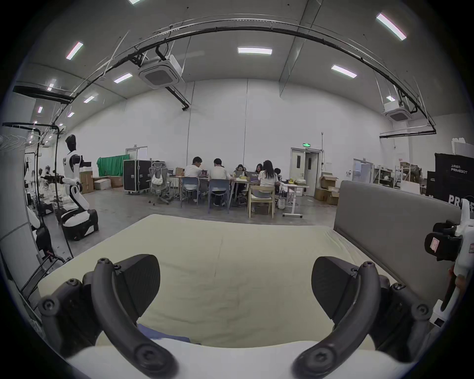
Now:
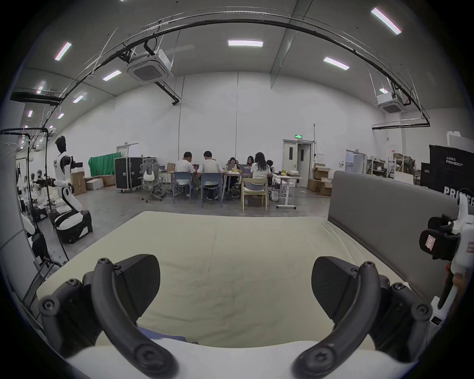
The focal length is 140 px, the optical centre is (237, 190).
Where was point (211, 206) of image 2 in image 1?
[218, 212]
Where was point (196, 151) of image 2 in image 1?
[206, 158]
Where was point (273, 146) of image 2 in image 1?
[281, 154]
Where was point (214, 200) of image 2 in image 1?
[221, 206]
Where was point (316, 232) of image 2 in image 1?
[321, 241]
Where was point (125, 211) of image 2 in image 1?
[132, 213]
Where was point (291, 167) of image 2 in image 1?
[298, 176]
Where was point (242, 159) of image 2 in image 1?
[251, 166]
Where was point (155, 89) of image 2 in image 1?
[165, 94]
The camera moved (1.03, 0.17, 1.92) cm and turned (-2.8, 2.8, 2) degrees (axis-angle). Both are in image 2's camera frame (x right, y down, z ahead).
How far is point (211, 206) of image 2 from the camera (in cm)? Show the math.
Match in image 1: (218, 212)
Lens distortion: small
With the camera's turn undone = (218, 212) rotated by (2.8, -2.8, -2) degrees = (212, 206)
Shift in x = 212 − 211 = 1 px, too small to triangulate
Depth ≈ 326.9 cm
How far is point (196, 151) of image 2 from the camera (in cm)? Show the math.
Match in image 1: (206, 158)
Lens distortion: small
With the camera's turn undone = (206, 158) rotated by (2.8, -2.8, -2) degrees = (197, 152)
Shift in x = 197 − 196 = 1 px, too small to triangulate
Depth ≈ 584.4 cm
